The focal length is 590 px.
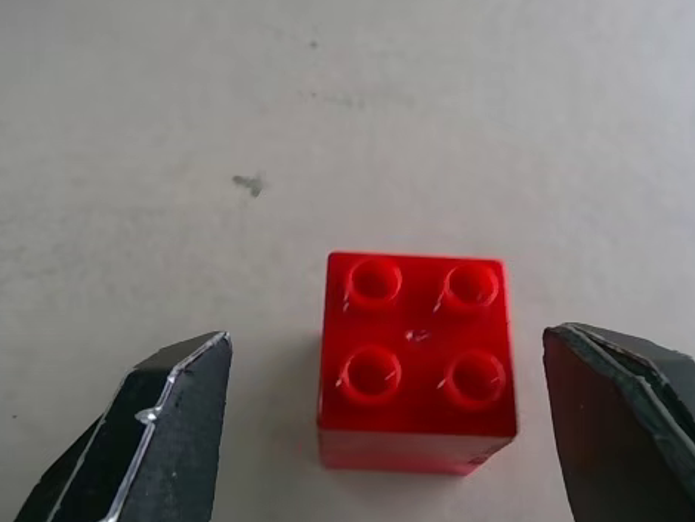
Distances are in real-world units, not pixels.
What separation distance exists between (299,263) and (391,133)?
45 millimetres

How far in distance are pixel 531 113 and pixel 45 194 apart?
12.7 cm

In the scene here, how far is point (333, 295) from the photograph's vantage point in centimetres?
9.8

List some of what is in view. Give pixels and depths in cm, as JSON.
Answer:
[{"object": "red cube", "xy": [417, 358], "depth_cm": 9.4}]

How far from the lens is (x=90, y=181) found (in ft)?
0.464

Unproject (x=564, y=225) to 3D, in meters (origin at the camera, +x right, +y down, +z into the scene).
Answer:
(0.053, -0.009, 0.142)

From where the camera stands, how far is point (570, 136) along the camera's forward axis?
157 mm

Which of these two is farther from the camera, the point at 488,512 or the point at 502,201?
the point at 502,201

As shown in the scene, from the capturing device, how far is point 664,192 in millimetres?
149

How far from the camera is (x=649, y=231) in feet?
0.468

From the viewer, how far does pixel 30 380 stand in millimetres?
117

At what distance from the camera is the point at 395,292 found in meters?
0.098

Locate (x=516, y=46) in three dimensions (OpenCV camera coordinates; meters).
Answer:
(0.050, -0.063, 0.173)

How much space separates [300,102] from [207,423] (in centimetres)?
9.6

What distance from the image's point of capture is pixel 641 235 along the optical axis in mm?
142

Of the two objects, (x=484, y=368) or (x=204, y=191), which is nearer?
(x=484, y=368)

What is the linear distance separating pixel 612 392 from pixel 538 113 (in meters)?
0.106

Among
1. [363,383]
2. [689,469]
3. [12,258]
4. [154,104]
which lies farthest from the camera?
[154,104]
